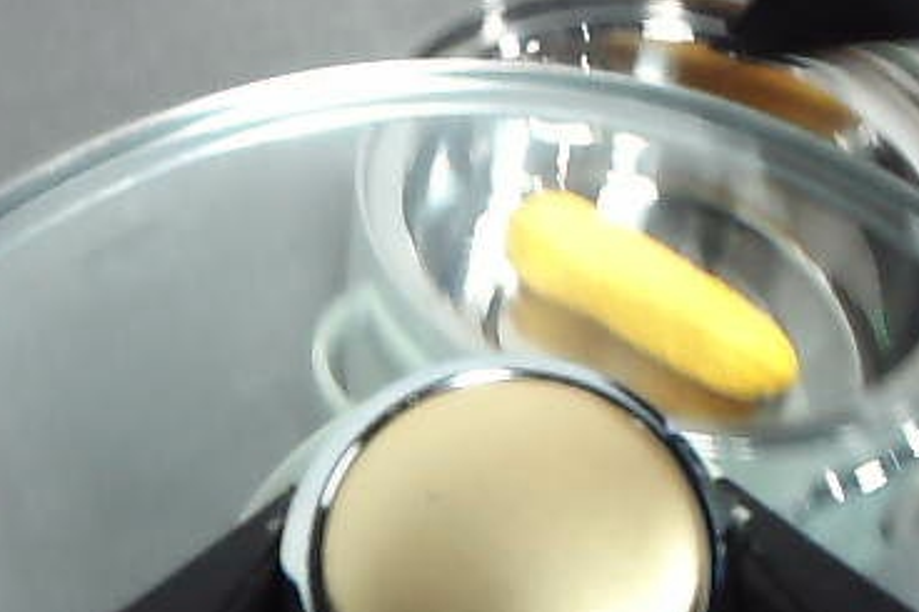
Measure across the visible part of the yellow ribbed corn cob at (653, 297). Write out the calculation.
Physical size: about 3.6 cm
Edges: (629, 341), (677, 256)
Size in the image = sqrt((677 - 629)^2 + (341 - 256)^2) = 98 px
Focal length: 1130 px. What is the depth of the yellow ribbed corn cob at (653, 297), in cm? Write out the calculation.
Distance = focal length * physical size / size in the image = 1130 * 3.6 / 98 = 41.5 cm
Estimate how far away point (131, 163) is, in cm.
19.0
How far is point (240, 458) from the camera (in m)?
0.472
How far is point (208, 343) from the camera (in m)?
0.455
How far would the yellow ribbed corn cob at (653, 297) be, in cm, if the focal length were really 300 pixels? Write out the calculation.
Distance = focal length * physical size / size in the image = 300 * 3.6 / 98 = 11.0 cm
